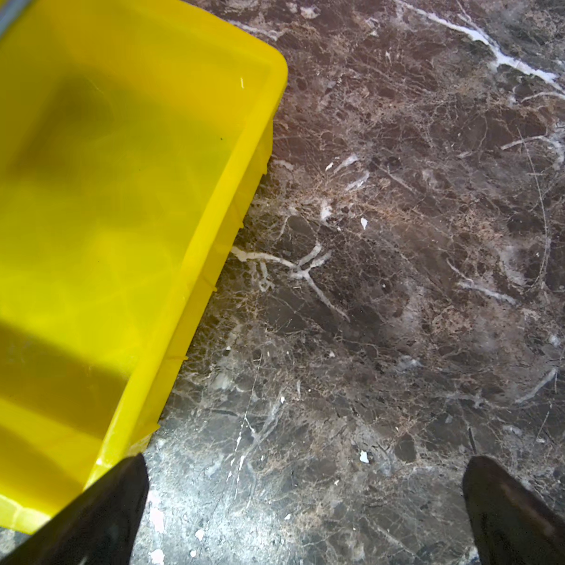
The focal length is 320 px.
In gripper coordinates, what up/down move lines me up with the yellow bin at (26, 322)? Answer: Down by 0.021 m.
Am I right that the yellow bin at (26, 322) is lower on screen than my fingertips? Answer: No.
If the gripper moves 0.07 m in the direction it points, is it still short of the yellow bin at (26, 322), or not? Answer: Yes.
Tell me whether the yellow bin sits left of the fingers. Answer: Yes.
